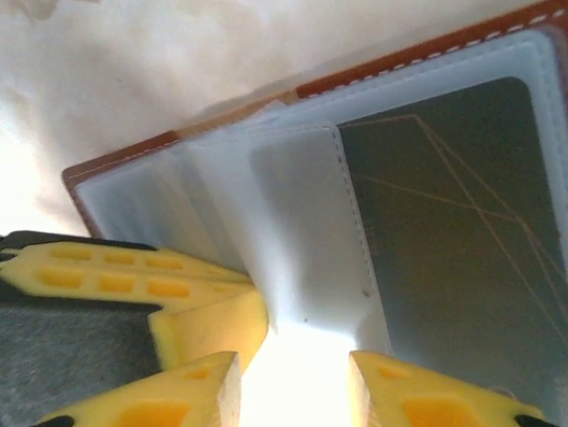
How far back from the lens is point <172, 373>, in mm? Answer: The depth is 78 mm.
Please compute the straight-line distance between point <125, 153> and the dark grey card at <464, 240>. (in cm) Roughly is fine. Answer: The distance is about 10 cm.
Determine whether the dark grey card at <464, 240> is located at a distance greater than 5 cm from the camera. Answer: Yes.
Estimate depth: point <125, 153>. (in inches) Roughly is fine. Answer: Roughly 5 in from the viewpoint.
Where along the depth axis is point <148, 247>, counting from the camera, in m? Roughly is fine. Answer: Approximately 0.13 m.
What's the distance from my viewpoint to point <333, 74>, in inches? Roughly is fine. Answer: The depth is 3 in.
